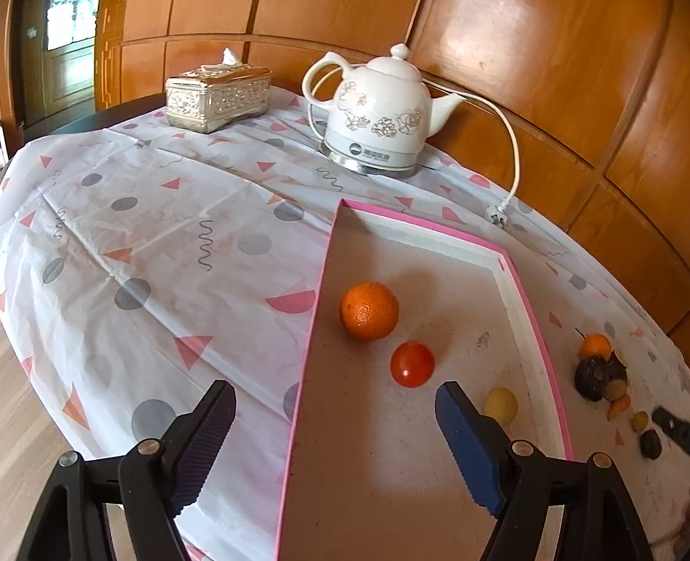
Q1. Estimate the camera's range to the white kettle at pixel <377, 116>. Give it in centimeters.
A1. 35.9 cm.

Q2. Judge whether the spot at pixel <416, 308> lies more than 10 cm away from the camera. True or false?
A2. True.

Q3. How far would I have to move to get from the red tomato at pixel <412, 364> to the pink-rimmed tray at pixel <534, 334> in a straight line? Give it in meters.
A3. 0.131 m.

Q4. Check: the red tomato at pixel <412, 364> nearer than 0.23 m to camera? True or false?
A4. True.

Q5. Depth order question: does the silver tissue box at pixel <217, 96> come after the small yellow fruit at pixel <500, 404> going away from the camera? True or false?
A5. True.

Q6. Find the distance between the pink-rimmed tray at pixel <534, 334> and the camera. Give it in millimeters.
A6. 225 mm.

